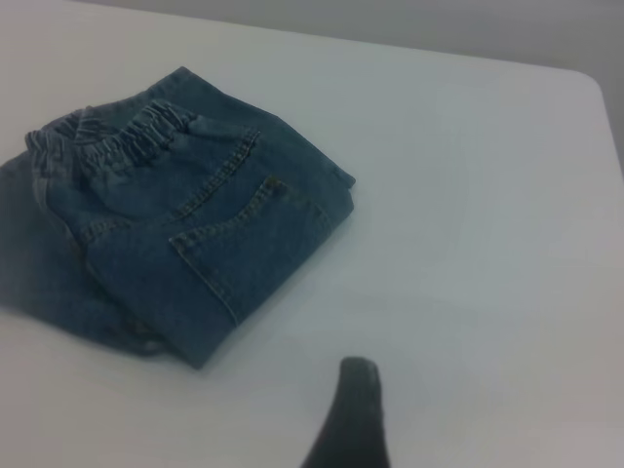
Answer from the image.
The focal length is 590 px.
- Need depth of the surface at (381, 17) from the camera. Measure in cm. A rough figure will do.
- 77 cm
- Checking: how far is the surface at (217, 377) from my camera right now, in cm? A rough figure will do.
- 44 cm
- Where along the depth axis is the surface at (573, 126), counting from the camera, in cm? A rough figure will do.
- 65 cm
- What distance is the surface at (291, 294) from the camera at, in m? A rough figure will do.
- 0.49 m
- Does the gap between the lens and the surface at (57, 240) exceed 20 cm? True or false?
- true
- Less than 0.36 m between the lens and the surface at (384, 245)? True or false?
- false
